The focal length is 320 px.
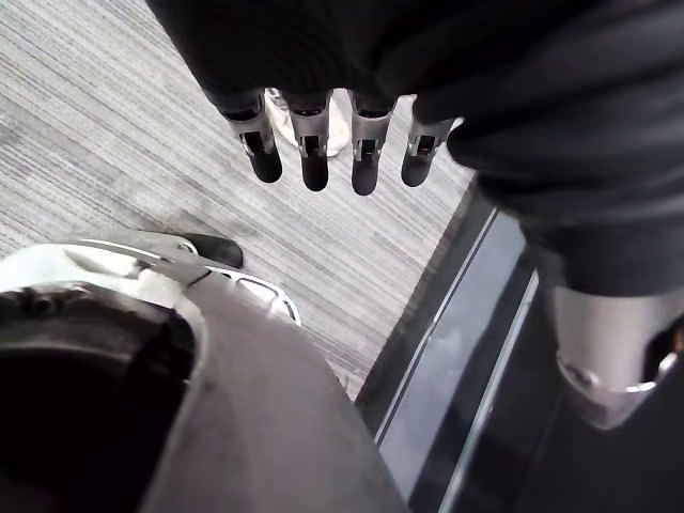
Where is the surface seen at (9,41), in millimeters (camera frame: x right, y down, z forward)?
(-523, -344, 481)

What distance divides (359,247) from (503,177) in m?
0.60

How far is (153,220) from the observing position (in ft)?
1.78

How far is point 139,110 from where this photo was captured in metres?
0.54

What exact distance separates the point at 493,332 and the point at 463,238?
200 mm

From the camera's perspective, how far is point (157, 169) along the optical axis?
54.7 centimetres

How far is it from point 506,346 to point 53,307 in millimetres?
663

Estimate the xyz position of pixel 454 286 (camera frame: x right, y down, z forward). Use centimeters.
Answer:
(19.2, 3.9, 60.3)

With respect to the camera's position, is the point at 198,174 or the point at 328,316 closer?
the point at 198,174

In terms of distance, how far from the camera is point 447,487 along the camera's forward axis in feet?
1.91

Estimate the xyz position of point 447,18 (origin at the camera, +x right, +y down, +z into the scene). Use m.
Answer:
(0.015, -0.038, 0.051)

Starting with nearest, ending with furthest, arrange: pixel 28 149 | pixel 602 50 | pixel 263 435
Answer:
pixel 602 50, pixel 263 435, pixel 28 149

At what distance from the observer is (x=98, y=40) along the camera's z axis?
52.4 cm

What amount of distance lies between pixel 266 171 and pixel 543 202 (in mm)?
126

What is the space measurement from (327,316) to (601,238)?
1.961 ft

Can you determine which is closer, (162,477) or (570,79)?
(570,79)

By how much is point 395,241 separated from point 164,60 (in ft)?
1.74

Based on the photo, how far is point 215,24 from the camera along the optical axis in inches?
2.60

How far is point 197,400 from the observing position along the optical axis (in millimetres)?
90

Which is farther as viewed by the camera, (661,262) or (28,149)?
(28,149)

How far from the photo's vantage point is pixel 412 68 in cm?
6.2

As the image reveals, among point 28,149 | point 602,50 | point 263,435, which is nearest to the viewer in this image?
point 602,50

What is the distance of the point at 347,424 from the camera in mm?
116
